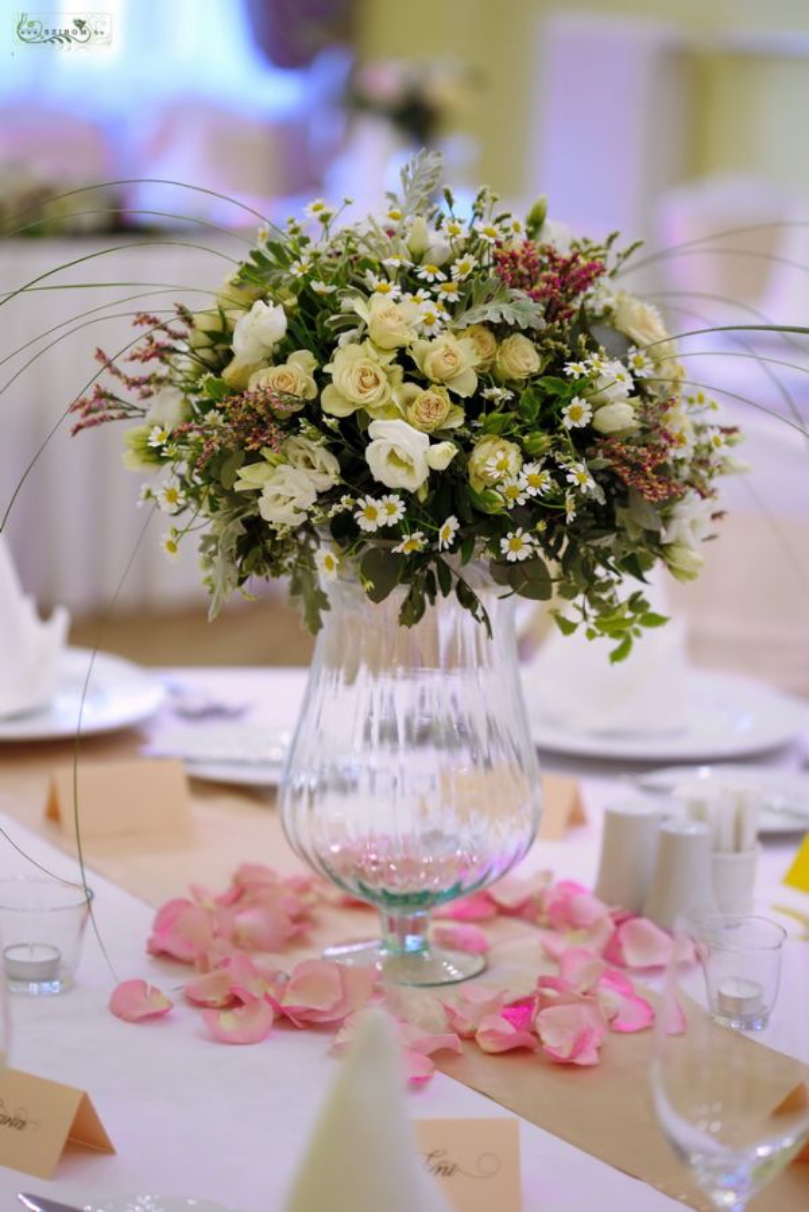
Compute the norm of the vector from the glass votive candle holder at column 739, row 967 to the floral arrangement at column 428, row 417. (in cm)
About 36.5 cm
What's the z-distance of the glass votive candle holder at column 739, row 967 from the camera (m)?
About 1.375 m
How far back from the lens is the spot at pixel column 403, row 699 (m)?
About 1.591 m
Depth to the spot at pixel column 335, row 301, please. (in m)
About 1.542 m
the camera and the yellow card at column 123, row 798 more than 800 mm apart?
Yes
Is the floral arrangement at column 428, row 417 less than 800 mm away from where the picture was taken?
No
